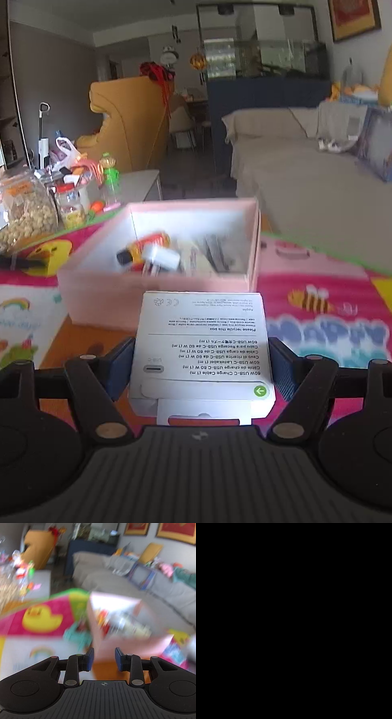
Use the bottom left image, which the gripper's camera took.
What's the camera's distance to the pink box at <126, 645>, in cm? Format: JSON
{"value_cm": 21.9}
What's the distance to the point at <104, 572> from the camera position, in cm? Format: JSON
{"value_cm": 132.4}
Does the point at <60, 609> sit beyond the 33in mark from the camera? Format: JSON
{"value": false}
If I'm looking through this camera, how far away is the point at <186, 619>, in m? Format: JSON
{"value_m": 0.757}
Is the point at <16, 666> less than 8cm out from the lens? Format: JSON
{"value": false}
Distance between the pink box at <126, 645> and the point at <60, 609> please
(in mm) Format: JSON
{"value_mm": 241}
